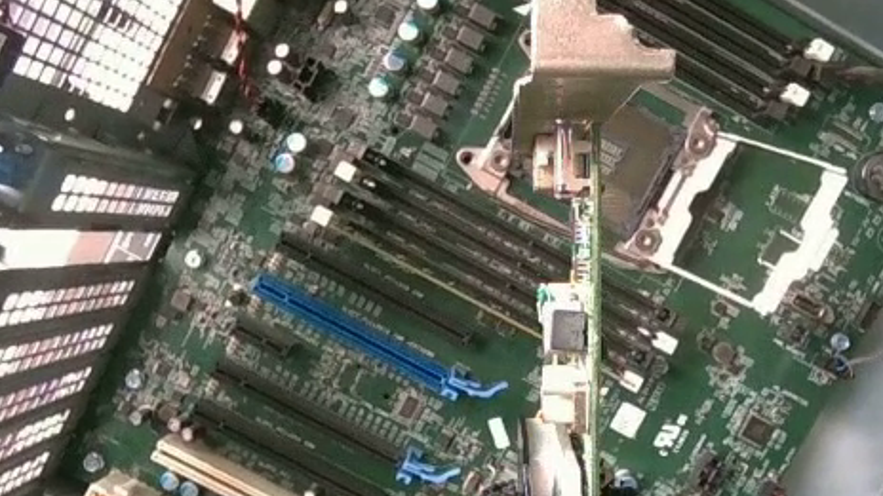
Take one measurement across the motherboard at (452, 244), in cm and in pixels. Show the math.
Real size ≈ 29.3 cm
Edges: (203, 119), (809, 425)
Apparent size = √((809 - 203)² + (425 - 119)²) = 679 px
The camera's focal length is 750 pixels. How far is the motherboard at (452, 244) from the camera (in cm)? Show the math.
Depth = focal length × real size / apparent size = 750 × 29.3 / 679 = 32.4 cm
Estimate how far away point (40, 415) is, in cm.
28.6
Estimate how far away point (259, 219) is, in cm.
31.8
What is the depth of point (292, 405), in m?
0.32
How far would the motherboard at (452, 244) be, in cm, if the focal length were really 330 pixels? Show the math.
Depth = focal length × real size / apparent size = 330 × 29.3 / 679 = 14.2 cm
